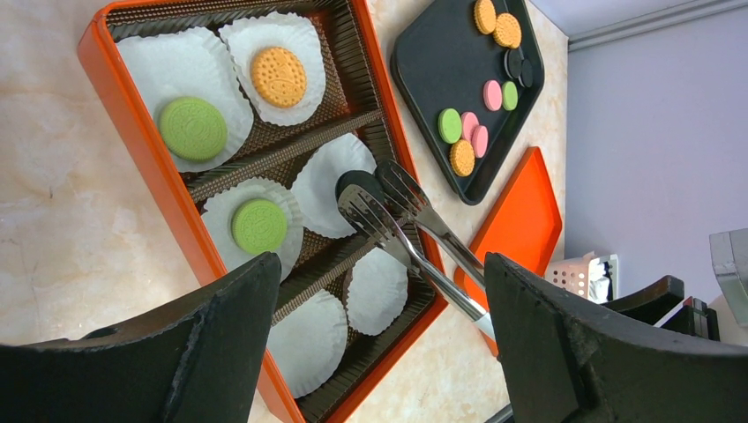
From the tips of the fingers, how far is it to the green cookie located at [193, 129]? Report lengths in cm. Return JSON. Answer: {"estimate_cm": 18.7}
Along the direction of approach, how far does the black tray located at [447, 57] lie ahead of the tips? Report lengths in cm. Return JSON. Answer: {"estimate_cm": 39.3}
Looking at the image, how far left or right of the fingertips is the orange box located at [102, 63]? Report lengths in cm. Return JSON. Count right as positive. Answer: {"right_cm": -14.9}
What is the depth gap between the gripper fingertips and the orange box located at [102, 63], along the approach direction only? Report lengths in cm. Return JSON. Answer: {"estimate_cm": 10.9}
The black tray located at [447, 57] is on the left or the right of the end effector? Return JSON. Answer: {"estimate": "right"}
